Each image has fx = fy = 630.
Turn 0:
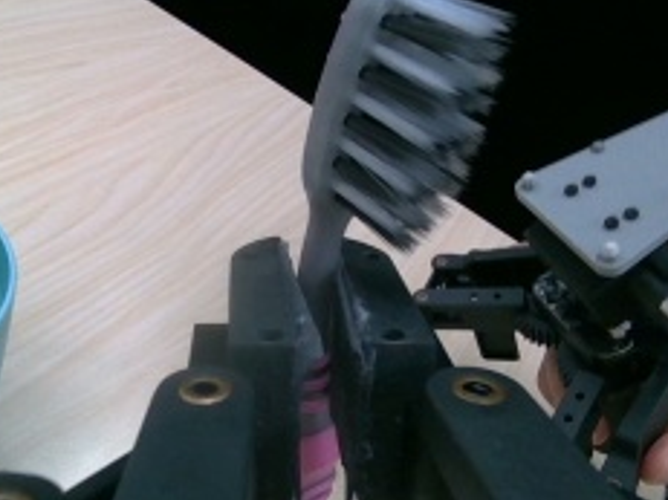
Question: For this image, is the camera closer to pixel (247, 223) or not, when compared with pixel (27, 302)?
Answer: No

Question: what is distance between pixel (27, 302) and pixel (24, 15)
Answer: 0.303 meters

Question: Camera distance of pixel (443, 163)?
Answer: 0.082 meters

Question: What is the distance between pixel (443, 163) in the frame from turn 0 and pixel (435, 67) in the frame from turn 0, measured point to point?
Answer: 0.012 meters

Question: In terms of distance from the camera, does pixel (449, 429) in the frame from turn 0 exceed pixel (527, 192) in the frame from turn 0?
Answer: No

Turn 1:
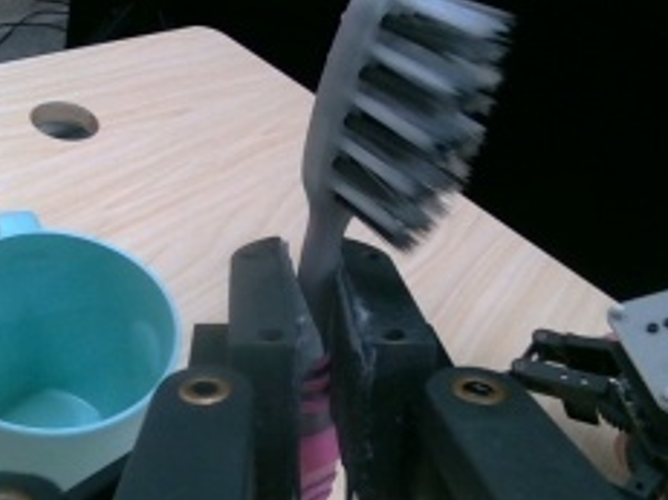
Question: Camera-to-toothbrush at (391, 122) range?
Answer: 0.081 meters

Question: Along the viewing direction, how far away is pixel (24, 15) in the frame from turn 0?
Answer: 0.481 meters

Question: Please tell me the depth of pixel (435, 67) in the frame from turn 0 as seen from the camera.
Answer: 0.080 meters

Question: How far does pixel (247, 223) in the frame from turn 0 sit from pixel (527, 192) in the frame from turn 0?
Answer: 0.213 meters

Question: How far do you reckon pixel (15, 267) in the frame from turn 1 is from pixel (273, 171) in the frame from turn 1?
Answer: 0.291 meters

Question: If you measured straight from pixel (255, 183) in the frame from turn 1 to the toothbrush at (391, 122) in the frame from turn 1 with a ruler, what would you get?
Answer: 0.406 meters

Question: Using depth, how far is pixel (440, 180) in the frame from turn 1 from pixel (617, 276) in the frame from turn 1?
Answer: 1.081 meters

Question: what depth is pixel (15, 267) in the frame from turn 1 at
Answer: 0.227 meters

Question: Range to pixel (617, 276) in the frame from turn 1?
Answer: 1.072 meters

